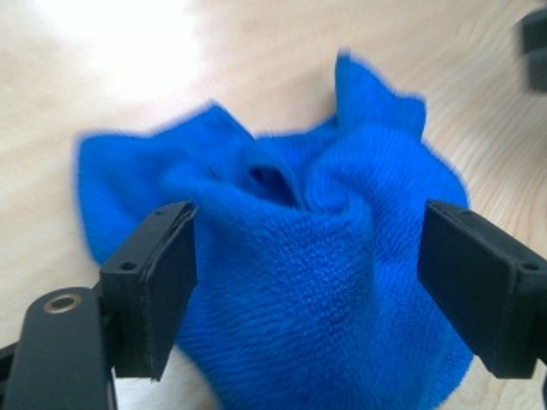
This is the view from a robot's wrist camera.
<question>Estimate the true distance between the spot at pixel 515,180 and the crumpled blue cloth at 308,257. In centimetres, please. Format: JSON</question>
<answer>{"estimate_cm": 17.0}</answer>
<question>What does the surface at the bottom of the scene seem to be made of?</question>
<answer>Light wood or wood-look material</answer>
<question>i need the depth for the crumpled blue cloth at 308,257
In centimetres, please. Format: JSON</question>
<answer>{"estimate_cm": 10.3}</answer>
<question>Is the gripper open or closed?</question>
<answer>The gripper is open, with its two fingers spread apart.</answer>
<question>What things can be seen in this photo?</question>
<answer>A crumpled blue cloth on a light wood-grain surface, black gripper fingers, and a blurry dark object at the upper right edge.</answer>
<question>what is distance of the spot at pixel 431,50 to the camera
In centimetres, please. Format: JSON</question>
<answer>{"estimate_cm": 27.1}</answer>
